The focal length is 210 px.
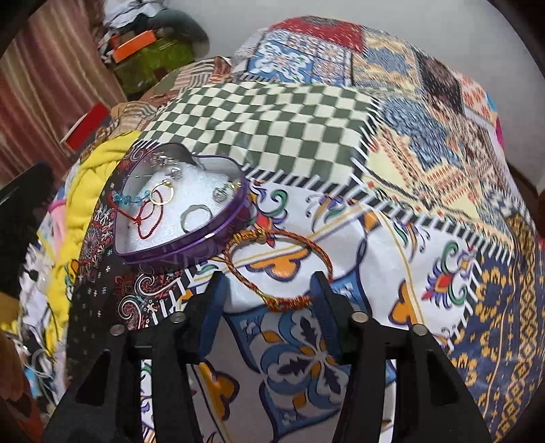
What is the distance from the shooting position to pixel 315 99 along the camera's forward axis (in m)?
0.158

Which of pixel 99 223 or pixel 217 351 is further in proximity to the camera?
pixel 99 223

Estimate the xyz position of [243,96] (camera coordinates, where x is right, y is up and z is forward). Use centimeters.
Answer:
(-2.4, 13.9, 19.7)

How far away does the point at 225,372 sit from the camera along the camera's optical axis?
0.329 ft

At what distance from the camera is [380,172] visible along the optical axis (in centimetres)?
12.4

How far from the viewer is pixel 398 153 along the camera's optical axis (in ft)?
0.427

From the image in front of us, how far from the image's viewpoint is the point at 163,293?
12.7 centimetres

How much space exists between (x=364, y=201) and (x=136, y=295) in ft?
0.548

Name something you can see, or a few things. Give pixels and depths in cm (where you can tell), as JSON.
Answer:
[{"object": "silver ring", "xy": [196, 218]}, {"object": "purple heart-shaped tin", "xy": [218, 232], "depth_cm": 12.4}, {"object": "quilt", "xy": [426, 211], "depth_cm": 11.1}, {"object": "red cord", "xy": [150, 220]}, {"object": "gold ring", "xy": [162, 193]}, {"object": "red-and-gold thread bracelet", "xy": [290, 303]}]

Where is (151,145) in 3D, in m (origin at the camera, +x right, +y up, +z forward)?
(-0.119, 0.084, 0.186)

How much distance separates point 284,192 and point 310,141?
43 mm

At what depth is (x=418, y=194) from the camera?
0.393 feet

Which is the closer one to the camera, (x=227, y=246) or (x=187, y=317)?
(x=187, y=317)

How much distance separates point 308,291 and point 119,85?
1.789 m

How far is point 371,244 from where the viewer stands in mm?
112

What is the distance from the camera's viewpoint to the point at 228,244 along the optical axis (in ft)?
0.460

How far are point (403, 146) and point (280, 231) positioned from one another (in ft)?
0.399
